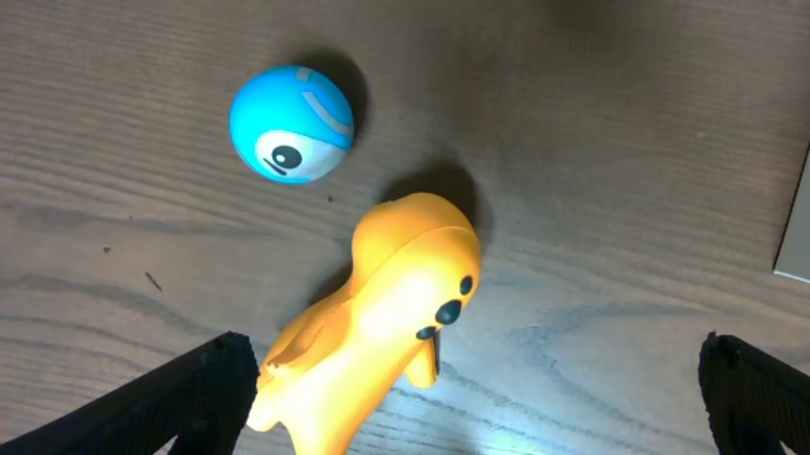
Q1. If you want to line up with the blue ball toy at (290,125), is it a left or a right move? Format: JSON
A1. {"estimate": "left"}

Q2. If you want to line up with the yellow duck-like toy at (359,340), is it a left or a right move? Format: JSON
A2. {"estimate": "left"}

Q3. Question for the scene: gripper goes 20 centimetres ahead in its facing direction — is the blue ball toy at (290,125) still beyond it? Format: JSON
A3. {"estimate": false}

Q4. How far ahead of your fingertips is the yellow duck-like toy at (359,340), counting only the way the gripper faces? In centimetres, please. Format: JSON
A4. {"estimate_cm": 8.8}

